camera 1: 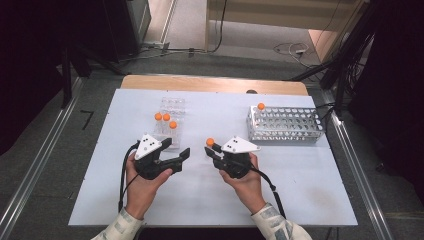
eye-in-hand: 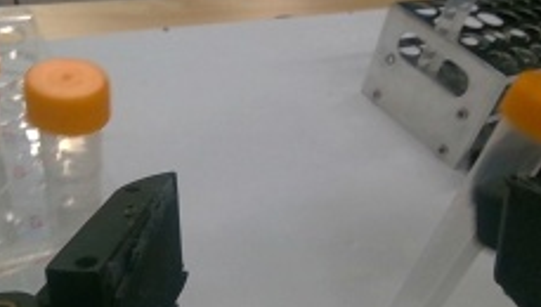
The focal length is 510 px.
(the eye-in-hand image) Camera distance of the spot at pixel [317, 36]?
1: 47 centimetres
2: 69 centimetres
1

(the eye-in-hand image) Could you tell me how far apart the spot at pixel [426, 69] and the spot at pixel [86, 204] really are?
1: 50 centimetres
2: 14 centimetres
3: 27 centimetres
3

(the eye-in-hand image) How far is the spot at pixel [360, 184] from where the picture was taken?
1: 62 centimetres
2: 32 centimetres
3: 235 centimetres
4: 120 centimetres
2

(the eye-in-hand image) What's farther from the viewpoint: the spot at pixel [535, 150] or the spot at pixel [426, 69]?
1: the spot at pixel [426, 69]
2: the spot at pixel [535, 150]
1

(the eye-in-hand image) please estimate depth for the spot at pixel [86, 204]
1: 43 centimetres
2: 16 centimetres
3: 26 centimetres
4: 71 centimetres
2

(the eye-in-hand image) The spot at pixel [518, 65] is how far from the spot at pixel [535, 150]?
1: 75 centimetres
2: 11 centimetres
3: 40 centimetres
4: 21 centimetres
4

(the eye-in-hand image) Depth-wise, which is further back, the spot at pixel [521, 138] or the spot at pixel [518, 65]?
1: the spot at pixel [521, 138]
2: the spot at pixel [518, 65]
2

